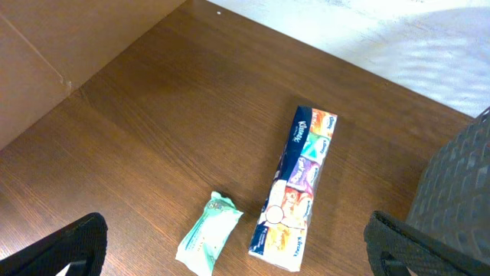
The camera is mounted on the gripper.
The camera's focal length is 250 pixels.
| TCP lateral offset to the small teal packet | 6.3 cm to the left |
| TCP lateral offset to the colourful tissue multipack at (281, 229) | 5.2 cm to the right |
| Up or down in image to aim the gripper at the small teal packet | Down |
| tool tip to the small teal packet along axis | 18.5 cm |
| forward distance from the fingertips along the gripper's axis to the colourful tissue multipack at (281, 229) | 19.2 cm |
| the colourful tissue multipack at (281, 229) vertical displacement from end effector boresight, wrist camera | 20.2 cm down |
